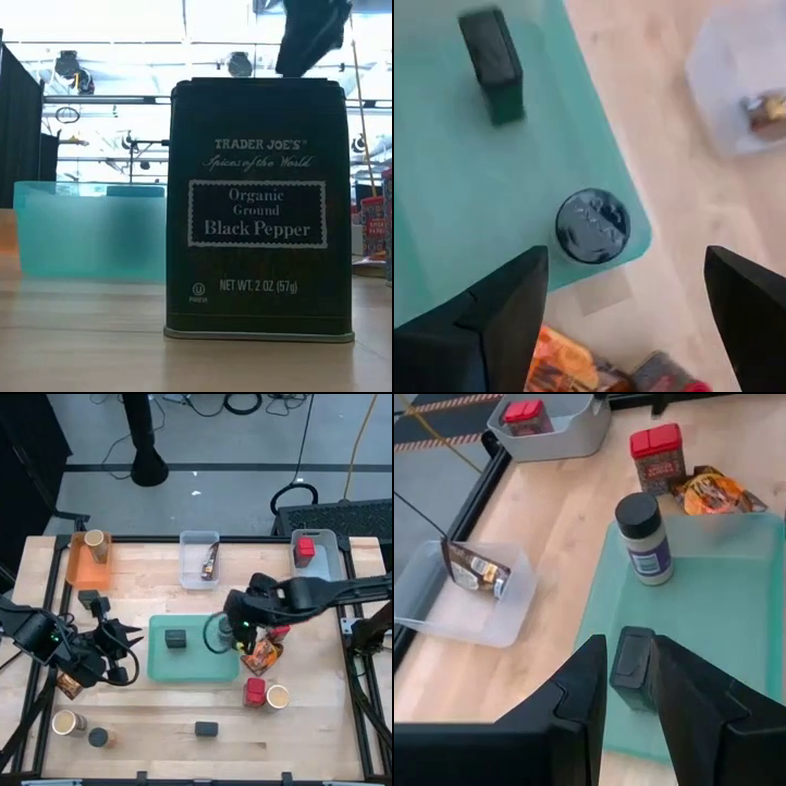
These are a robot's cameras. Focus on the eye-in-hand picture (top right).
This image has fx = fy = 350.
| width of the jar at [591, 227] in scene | 4.4 cm |
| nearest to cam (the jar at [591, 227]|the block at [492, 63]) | The jar |
